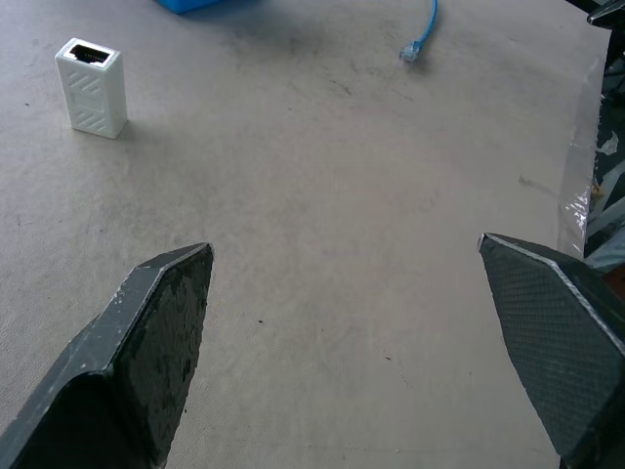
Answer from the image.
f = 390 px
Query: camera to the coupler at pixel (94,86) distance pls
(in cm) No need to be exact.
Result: 17 centimetres
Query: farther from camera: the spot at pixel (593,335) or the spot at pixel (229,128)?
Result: the spot at pixel (229,128)
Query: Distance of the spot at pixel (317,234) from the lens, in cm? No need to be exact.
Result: 19 centimetres
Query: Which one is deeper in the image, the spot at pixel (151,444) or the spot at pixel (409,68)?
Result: the spot at pixel (409,68)
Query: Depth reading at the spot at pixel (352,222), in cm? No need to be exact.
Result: 20 centimetres
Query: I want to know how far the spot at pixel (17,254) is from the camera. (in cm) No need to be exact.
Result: 15 centimetres
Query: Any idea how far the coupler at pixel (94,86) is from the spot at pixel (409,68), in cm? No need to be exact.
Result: 23 centimetres
